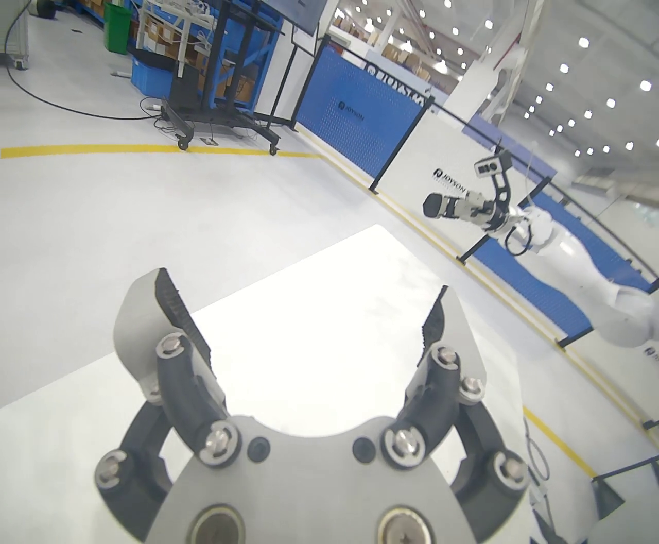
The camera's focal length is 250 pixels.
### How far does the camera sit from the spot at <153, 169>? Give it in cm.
About 148.1 cm from the camera.

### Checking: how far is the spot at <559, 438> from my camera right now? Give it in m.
Roughly 1.561 m from the viewpoint.

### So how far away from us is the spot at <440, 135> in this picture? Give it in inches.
Looks like 104.2 in.

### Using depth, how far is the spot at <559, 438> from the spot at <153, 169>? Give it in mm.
About 3259 mm, straight-line.

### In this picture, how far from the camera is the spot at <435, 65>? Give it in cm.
About 451.9 cm from the camera.

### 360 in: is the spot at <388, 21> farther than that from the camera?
No

